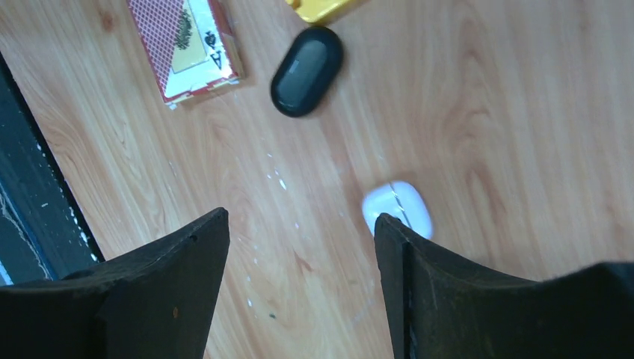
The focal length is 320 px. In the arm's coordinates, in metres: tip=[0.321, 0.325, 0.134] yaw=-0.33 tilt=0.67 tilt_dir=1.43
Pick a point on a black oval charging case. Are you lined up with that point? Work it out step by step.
Black oval charging case: at (309, 69)
Spot straight below the gripper: (328, 168)
Offset right in the image: about -0.011 m
Offset up in the image: about 0.075 m
Image right, in the arm's axes = (cos(yaw), sin(yaw)) = (cos(-0.33), sin(-0.33)) = (0.946, -0.324)
Image up, in the arm's axes = (-sin(yaw), cos(yaw)) = (0.324, 0.946)
Move = offset right * image right + offset up * image up = -0.011 * (0.946, -0.324) + 0.075 * (0.324, 0.946) = (0.014, 0.075) m
Target = tip + move = (0.321, 0.325) + (0.014, 0.075) = (0.335, 0.400) m
Length of the move = sqrt(0.014^2 + 0.075^2) = 0.076 m
Lined up (within 0.02 m)? 0.076 >= 0.02, so no
